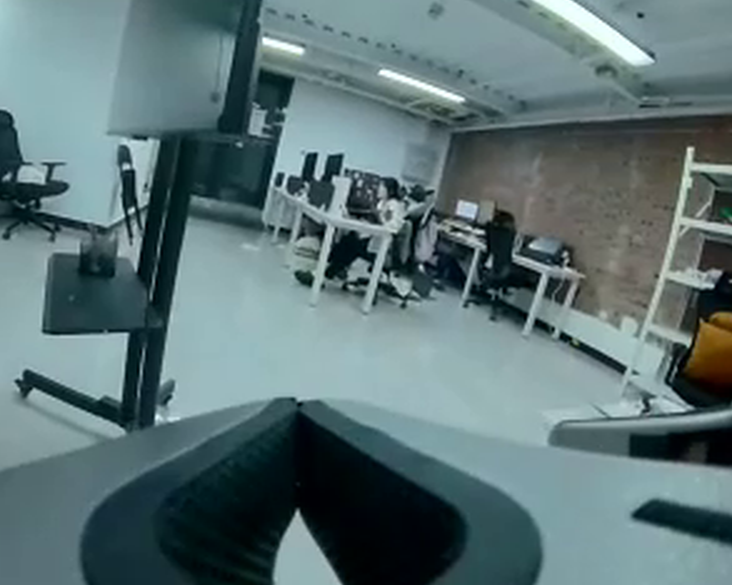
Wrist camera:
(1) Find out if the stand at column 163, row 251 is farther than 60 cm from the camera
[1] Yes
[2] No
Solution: [1]
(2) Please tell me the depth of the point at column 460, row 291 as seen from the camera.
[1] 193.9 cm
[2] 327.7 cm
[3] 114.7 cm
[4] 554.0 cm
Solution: [4]
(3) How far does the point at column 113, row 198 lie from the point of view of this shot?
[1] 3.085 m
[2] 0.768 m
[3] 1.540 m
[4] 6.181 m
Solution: [1]
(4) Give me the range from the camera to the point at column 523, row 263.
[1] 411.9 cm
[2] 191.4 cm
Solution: [1]
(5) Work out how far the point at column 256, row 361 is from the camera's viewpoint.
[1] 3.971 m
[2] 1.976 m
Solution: [2]
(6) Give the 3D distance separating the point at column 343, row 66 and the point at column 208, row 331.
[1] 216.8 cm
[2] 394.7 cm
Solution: [2]
